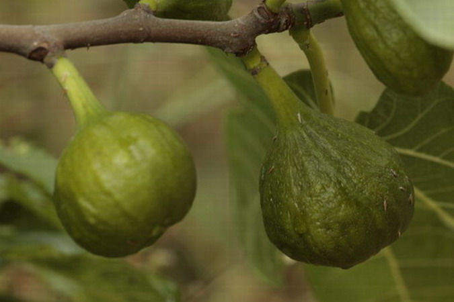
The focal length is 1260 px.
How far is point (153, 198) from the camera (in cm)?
33.4
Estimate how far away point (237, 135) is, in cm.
49.3
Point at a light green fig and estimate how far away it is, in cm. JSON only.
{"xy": [118, 174], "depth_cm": 33.3}
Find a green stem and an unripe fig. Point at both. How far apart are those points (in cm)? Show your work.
Green stem: at (315, 67), depth ≈ 35.9 cm
Unripe fig: at (327, 182), depth ≈ 32.8 cm
Gap in the image plane ≈ 3.2 cm
Depth gap = 35.9 − 32.8 = 3.1 cm
Total distance = √(gap in the image plane² + depth gap²) = √(3.2² + 3.1²) = 4.5 cm
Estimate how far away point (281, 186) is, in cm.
33.4
